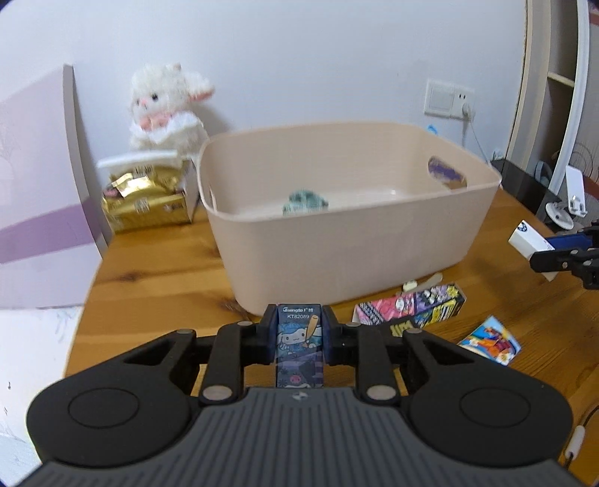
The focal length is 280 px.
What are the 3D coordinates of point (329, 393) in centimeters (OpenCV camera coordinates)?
(0.7, 3.6, 6.0)

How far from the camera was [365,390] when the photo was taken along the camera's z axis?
0.061 metres

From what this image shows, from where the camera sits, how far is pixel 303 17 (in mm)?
418

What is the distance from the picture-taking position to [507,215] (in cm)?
40.1

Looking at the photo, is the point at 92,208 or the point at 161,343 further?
the point at 92,208

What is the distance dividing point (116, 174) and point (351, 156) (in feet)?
1.151

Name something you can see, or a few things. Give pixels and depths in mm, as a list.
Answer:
- long printed carton [410, 313]: 228 mm
- cartoon box [298, 343]: 117 mm
- worktop [157, 277]: 296 mm
- blue packet [490, 345]: 193 mm

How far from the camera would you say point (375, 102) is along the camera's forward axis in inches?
22.26

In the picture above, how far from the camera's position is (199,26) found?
1.266 feet

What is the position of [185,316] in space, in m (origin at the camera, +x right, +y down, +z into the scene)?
(-0.114, 0.072, 0.255)

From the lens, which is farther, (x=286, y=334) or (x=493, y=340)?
(x=493, y=340)

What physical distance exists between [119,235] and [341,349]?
0.395 meters

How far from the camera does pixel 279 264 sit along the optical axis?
0.659 ft

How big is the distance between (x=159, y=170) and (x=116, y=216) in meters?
0.093

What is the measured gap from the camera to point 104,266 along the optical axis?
0.308 m

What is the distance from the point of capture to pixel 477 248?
0.332m

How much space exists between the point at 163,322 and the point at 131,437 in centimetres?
23.6

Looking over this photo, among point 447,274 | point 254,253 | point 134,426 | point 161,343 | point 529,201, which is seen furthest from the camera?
point 529,201
